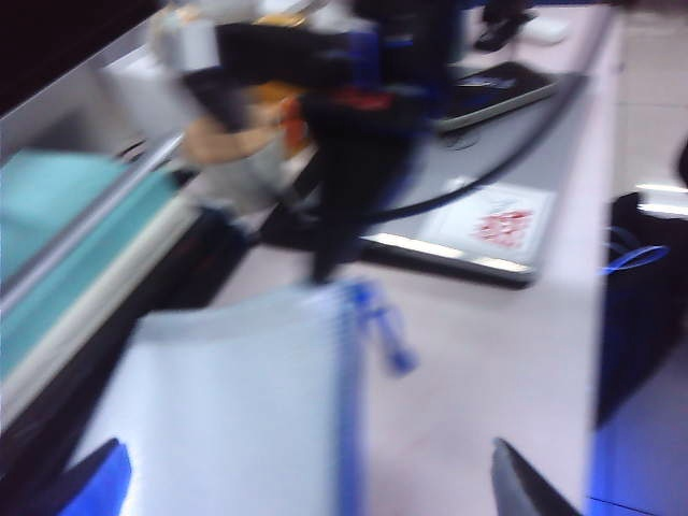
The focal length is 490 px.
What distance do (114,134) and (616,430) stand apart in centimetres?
109.4

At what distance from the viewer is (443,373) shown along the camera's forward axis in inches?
13.78

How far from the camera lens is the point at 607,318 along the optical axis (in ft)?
2.629

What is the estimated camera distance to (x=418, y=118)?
0.644 feet

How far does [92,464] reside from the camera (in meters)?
0.084

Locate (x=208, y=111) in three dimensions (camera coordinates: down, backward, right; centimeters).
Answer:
(-7.8, -25.8, -7.6)

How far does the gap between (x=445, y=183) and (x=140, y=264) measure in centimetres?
28.1

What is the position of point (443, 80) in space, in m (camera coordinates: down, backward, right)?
(-0.076, -0.209, 0.038)

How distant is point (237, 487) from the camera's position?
11.80 inches

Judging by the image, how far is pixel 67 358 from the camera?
35.1cm

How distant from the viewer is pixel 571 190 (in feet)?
1.522

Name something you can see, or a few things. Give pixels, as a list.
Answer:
- bag [227, 409]

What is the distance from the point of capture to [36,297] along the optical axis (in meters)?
0.337

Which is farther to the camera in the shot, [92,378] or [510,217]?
[510,217]

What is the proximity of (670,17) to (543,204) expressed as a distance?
7.796ft

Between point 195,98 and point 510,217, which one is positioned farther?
point 510,217

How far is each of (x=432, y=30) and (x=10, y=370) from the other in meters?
0.329

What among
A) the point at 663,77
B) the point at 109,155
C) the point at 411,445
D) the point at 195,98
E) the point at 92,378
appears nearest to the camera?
the point at 195,98
